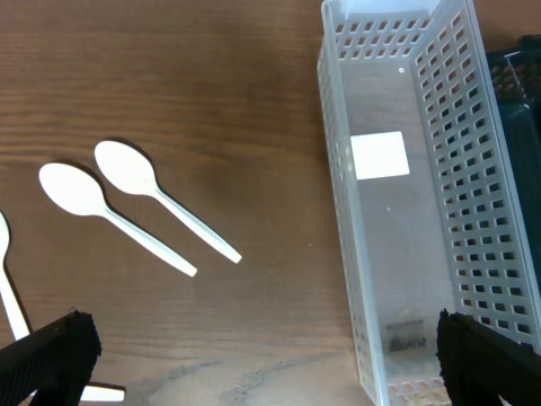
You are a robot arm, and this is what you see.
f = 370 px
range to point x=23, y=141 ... 344 millimetres
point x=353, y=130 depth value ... 372 millimetres
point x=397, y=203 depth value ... 362 millimetres
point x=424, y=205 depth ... 364 millimetres
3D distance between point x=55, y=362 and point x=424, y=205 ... 349 millimetres
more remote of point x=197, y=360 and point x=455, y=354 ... point x=197, y=360
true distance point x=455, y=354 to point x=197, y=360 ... 280 millimetres
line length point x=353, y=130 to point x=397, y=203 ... 85 millimetres
